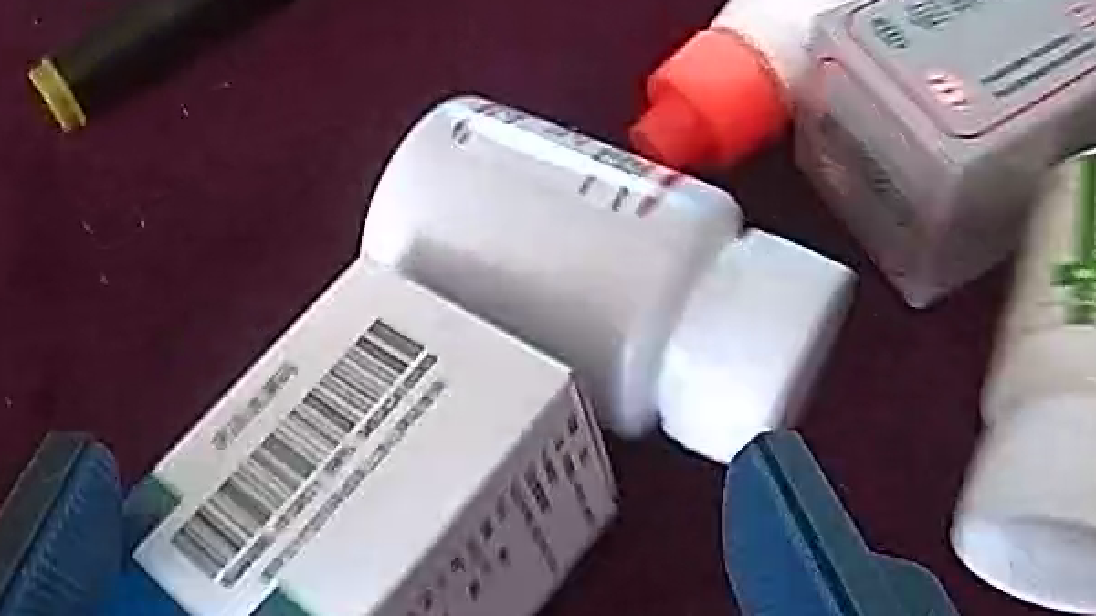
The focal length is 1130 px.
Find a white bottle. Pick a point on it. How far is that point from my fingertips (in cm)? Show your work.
Where the fingertips would meet: pixel (407, 465), depth: about 13.1 cm
White bottle: pixel (696, 324), depth: about 13.2 cm
Forward = object depth - fingertip depth = 13.2 - 13.1 = 0.1 cm
Right of the fingertips: about 3.5 cm
Down from the fingertips: about -1.6 cm
Distance = sqrt(forward^2 + right^2 + down^2) = sqrt(0.1^2 + 3.5^2 + (-1.6)^2) = 3.8 cm
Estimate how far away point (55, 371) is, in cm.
17.9
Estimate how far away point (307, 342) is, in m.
0.136
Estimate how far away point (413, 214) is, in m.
0.147
